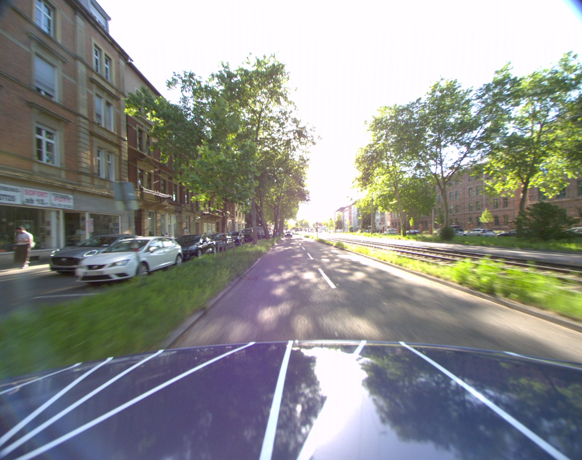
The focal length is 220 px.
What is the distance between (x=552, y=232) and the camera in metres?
18.3

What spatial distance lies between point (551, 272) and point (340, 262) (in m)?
8.37

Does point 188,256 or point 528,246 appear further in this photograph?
point 528,246

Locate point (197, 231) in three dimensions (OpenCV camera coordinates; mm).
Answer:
(-13856, 212, 31804)

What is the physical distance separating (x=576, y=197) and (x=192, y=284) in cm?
4922

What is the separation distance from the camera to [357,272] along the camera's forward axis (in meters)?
8.68

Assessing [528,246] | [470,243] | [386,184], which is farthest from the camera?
[386,184]

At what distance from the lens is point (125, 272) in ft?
21.1

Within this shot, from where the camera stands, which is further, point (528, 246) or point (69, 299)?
point (528, 246)

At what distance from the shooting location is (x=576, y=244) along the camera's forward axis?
15.7 metres

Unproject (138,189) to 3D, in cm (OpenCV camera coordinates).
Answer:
(-1315, -349, 1862)

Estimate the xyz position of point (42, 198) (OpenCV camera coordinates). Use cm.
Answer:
(-1296, -165, 1127)

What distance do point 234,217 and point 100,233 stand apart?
3459 centimetres

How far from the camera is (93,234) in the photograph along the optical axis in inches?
672

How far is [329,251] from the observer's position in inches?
668

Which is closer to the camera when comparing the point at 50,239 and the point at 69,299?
the point at 69,299

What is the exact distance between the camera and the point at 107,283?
19.9 ft

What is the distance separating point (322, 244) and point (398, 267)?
1758cm

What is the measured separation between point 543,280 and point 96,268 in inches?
565

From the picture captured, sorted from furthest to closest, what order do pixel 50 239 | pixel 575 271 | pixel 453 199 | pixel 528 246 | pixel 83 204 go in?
pixel 453 199 > pixel 528 246 > pixel 83 204 > pixel 50 239 > pixel 575 271

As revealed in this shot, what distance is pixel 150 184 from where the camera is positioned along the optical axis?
20571 mm

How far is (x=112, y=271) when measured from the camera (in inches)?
245

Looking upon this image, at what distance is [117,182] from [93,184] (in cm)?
207
